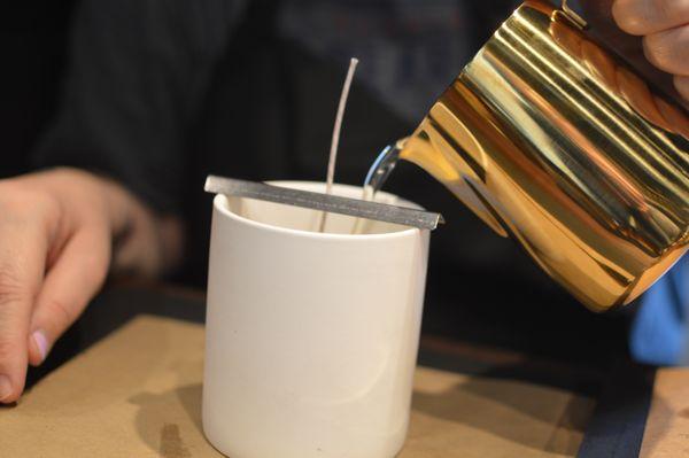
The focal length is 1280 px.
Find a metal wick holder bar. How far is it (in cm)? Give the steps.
Location: (323, 202)
Endpoints: (206, 181), (442, 220)
Apparent size = sqrt((442 - 206)**2 + (220 - 181)**2) = 239 px
Actual size ~ 8.8 cm
Distance = focal length * actual size / apparent size = 1280 * 8.8 / 239 = 47.1 cm
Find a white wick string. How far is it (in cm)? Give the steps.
Location: (338, 133)
Endpoints: (319, 230), (351, 57)
Apparent size = sqrt((351 - 319)**2 + (230 - 57)**2) = 176 px
Actual size ~ 6.7 cm
Distance = focal length * actual size / apparent size = 1280 * 6.7 / 176 = 48.7 cm
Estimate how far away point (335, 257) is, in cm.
44.5
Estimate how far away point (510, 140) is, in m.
0.457
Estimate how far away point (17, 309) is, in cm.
50.2
